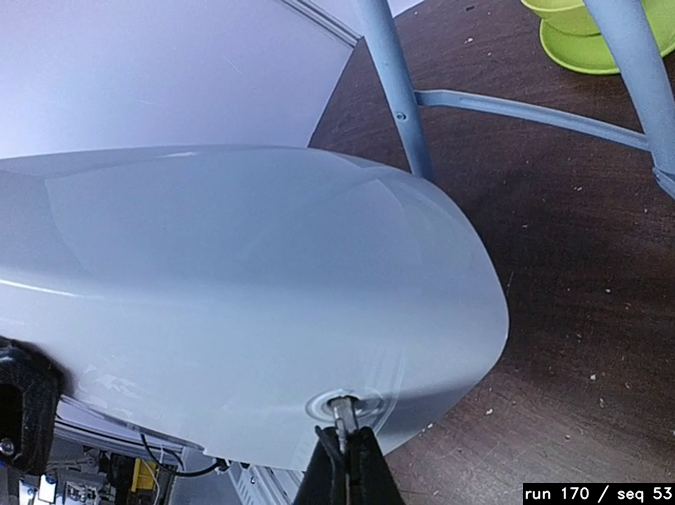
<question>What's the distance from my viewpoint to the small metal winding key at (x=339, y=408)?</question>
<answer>8.1 cm</answer>
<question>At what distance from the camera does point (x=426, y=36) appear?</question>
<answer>45.6 cm</answer>
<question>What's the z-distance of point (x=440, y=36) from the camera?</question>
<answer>42.1 cm</answer>
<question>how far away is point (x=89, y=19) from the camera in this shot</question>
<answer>45.7 cm</answer>
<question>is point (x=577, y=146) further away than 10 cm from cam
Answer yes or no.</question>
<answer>yes</answer>
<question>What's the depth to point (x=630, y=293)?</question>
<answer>15.7 cm</answer>
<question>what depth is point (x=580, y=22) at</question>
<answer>19.6 cm</answer>
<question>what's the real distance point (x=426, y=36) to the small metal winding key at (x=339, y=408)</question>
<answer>53.1 cm</answer>
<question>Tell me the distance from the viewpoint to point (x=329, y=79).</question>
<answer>72.5 cm</answer>
